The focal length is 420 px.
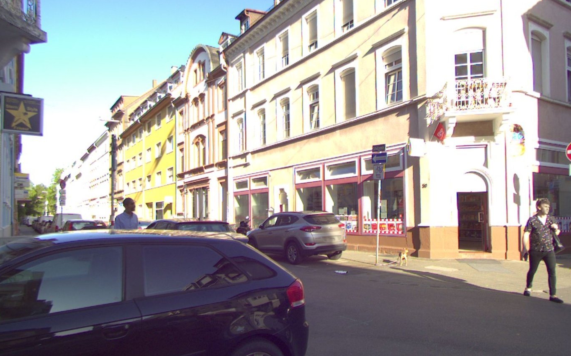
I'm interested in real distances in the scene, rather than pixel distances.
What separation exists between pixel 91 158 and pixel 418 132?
2846 inches

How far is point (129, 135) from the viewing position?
164 feet

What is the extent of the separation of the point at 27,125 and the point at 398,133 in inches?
454

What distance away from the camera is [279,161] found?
70.3 ft

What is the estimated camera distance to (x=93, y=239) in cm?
268

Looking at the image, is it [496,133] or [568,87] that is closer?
[496,133]

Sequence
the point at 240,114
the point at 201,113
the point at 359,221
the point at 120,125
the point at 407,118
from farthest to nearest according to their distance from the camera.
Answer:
the point at 120,125 > the point at 201,113 > the point at 240,114 > the point at 359,221 > the point at 407,118

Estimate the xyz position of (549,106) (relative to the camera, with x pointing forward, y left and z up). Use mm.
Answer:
(14457, -8731, 2261)

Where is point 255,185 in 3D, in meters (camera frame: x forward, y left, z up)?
(23.30, 1.68, -0.43)

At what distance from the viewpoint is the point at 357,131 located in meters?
16.7

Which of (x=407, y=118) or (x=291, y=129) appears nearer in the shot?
(x=407, y=118)

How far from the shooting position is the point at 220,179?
27.3 metres

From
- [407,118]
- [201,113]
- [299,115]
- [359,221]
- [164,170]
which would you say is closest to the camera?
[407,118]

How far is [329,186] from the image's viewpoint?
60.0 feet

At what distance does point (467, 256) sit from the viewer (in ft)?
43.2

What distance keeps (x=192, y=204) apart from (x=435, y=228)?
2153 cm

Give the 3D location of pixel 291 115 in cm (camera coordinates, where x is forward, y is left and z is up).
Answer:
(2062, -25, 296)

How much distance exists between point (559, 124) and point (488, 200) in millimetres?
3786

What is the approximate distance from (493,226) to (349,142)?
20.1 ft

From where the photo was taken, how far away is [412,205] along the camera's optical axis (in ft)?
47.1

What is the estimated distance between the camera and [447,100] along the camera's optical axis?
14.1 metres

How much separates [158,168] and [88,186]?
46395mm
